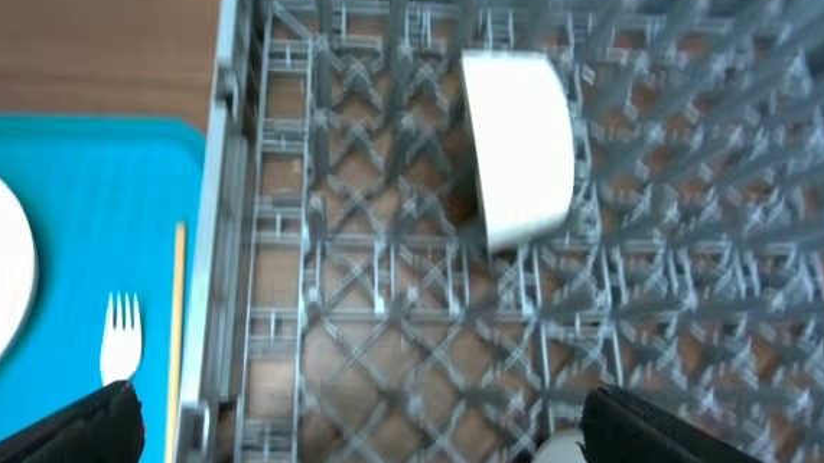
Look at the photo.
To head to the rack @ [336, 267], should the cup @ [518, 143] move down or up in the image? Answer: Down.
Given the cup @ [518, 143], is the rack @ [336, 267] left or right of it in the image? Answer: Left.
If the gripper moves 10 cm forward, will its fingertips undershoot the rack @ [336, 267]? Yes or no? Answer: Yes.
